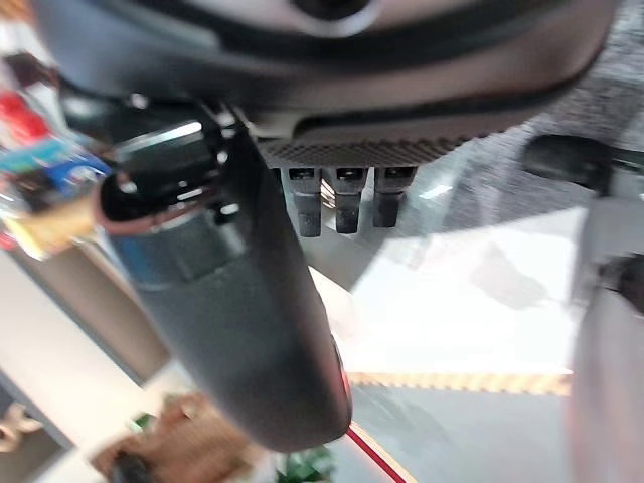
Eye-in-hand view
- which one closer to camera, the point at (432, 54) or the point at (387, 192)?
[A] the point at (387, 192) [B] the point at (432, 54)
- B
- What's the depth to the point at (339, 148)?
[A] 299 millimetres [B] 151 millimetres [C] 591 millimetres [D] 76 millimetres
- D
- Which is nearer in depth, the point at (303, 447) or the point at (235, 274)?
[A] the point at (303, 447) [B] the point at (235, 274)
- B
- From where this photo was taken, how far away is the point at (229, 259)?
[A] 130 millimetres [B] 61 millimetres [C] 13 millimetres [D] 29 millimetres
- B
